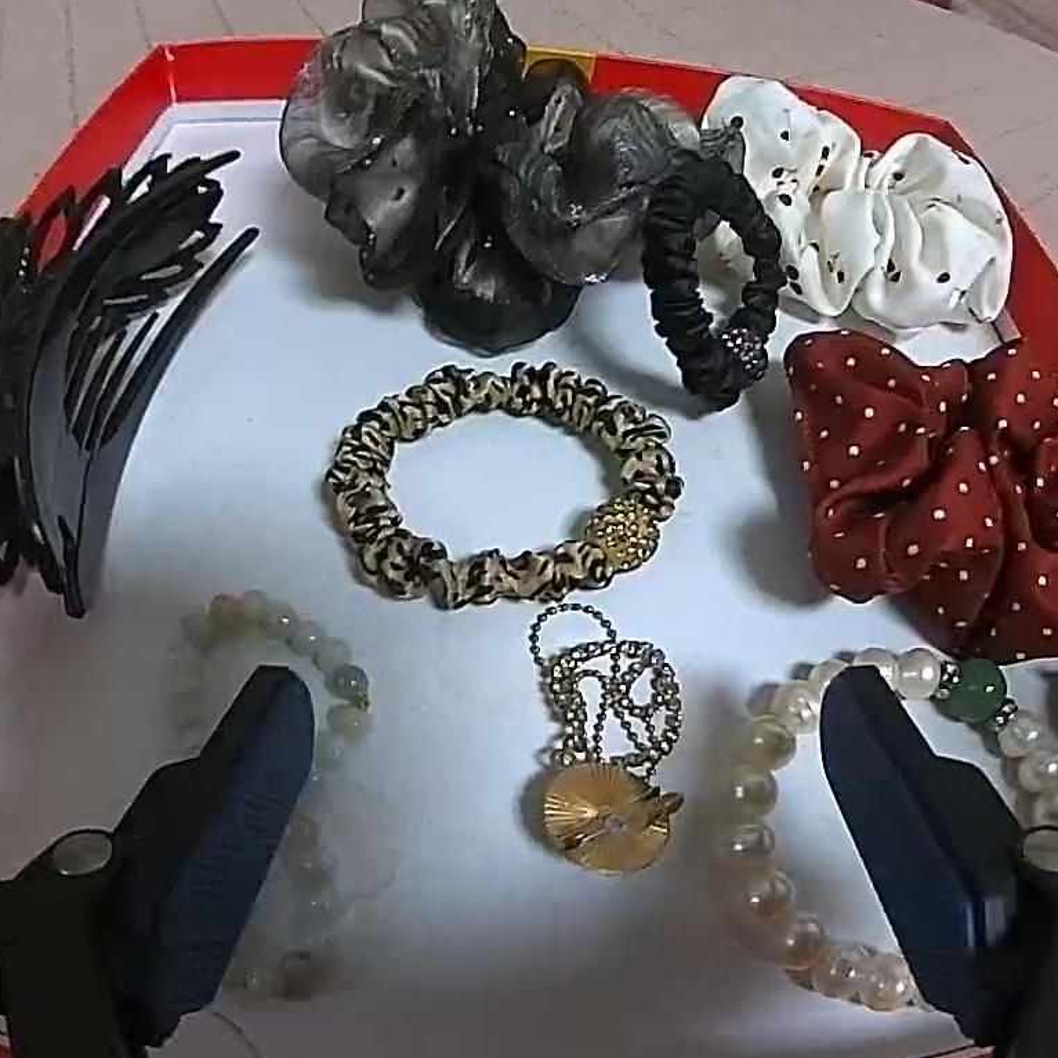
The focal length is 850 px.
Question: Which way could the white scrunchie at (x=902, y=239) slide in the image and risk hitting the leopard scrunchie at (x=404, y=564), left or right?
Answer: left

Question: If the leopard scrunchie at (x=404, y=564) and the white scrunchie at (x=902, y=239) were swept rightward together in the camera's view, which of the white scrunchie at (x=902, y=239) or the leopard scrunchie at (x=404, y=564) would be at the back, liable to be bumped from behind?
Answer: the leopard scrunchie

